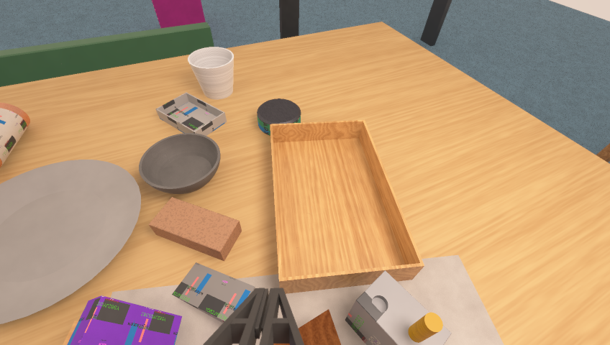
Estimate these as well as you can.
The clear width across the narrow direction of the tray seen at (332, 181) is 16 centimetres.
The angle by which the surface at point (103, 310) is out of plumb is 38°.
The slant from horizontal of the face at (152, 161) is 65°.
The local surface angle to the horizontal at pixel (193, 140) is 71°.
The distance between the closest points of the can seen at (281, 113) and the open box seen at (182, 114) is 6 centimetres.
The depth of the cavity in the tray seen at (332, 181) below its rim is 4 centimetres.
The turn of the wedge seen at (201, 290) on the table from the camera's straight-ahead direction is 68°.
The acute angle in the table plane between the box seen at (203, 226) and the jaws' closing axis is 20°.
